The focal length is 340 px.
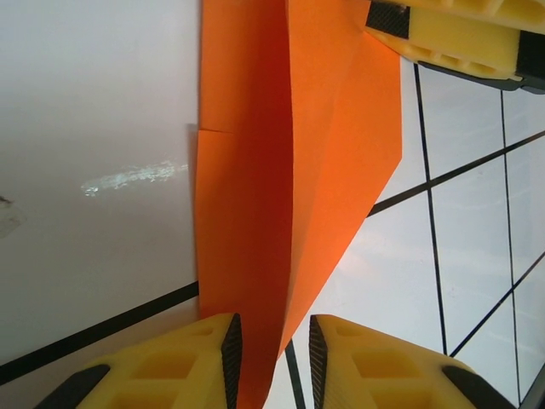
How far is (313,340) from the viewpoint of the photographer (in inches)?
3.34

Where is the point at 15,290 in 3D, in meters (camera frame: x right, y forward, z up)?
(-0.053, 0.070, -0.017)

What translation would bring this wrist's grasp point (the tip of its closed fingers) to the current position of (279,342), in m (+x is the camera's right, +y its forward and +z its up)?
(0.001, -0.001, -0.004)

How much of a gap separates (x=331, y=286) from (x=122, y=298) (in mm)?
74

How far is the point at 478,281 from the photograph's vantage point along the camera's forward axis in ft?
0.67

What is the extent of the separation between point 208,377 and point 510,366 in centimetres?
27.5

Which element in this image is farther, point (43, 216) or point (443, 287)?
point (443, 287)

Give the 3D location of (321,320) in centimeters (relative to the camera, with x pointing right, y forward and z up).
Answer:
(1.3, 8.4, -2.9)

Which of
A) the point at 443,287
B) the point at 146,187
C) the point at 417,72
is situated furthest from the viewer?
the point at 443,287

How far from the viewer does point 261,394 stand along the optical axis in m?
0.09

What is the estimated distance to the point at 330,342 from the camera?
0.07 metres

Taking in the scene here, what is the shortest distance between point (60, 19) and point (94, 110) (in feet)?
0.07

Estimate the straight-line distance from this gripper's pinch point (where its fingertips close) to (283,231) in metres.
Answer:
0.03

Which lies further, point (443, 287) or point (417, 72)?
point (443, 287)

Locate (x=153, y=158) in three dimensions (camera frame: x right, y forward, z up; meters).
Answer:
(-0.030, 0.086, 0.012)

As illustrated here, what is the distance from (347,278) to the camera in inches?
5.19

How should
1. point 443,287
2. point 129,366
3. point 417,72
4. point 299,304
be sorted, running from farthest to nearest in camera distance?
1. point 443,287
2. point 417,72
3. point 299,304
4. point 129,366

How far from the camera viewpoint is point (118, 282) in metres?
0.08

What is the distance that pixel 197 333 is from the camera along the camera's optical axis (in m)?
0.08

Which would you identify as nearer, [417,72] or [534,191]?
[417,72]

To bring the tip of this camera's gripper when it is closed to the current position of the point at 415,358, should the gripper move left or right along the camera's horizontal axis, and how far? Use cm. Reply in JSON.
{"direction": "right", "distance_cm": 2.7}

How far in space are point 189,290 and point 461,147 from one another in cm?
16.7

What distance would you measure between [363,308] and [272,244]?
6.4cm

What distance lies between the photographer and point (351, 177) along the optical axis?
5.04 inches

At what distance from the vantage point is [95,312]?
79 millimetres

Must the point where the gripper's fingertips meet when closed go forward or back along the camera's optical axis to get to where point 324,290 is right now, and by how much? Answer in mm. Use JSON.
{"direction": "forward", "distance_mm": 30}
